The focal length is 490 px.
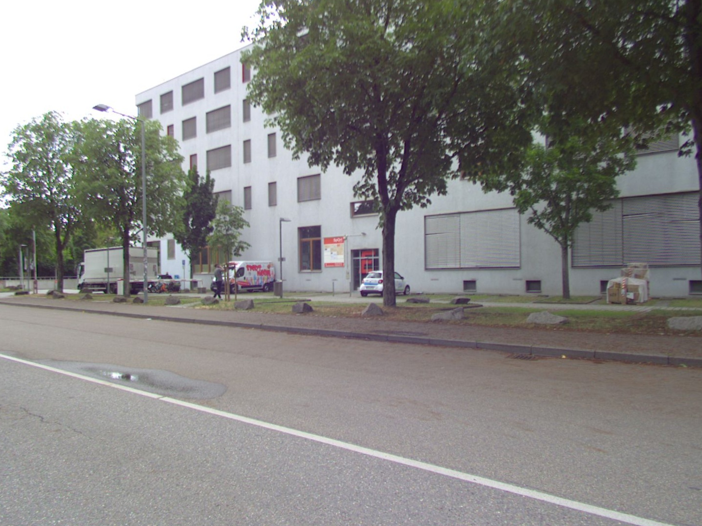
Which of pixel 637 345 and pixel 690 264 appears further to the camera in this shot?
pixel 690 264

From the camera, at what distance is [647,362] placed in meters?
8.25

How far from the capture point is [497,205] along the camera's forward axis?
29639 millimetres

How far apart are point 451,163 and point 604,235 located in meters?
16.1

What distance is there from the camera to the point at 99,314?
725 inches

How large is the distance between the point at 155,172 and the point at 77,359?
774 inches

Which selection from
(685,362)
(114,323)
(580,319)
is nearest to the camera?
(685,362)

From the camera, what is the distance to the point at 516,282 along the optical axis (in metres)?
29.0

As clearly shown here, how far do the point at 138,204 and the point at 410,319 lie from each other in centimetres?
1630

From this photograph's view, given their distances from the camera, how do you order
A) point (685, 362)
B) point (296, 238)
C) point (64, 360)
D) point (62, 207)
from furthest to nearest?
point (296, 238) → point (62, 207) → point (64, 360) → point (685, 362)

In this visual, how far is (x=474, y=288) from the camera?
30.6 m

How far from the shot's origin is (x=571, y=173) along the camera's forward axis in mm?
21918

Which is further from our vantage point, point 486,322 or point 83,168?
point 83,168

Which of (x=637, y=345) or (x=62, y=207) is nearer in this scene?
(x=637, y=345)

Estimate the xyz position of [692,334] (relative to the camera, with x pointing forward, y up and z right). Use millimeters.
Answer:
(10096, -1330, 6465)

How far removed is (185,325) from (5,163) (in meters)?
21.8

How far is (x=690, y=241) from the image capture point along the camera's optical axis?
81.4 feet

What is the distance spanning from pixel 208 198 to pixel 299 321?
2823cm

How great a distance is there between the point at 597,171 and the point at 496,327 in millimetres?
15410

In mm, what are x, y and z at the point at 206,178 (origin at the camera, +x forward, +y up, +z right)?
(39905, 6834, -12113)

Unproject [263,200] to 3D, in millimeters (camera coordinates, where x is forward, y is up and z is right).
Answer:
(40179, 5006, -7322)

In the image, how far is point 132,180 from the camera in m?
24.3

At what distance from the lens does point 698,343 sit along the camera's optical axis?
923 centimetres
